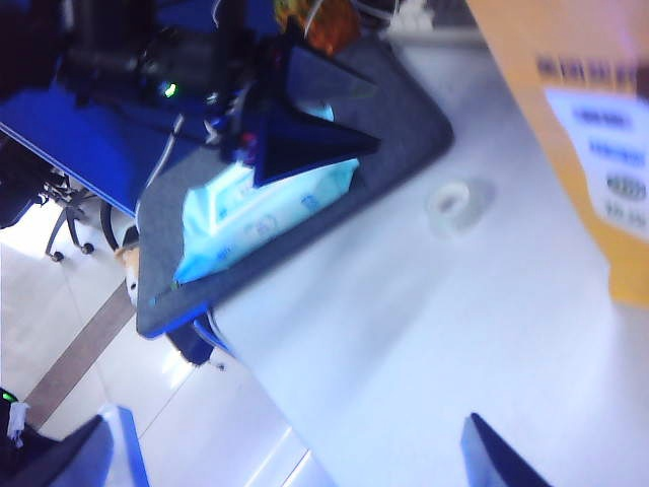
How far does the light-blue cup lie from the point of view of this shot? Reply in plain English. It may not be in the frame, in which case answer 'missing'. missing
Do you have the tape in sight? (yes/no) Yes
